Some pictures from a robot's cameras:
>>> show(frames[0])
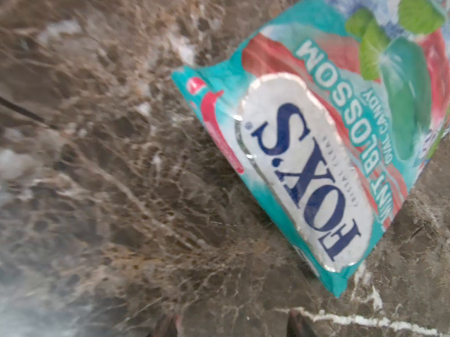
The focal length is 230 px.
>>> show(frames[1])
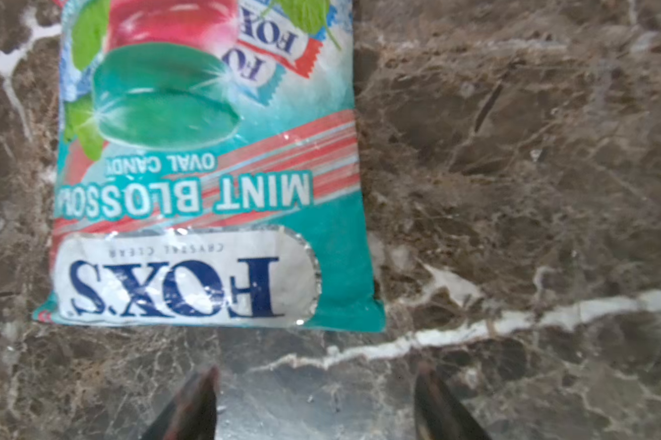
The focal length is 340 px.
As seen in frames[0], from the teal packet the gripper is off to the left.
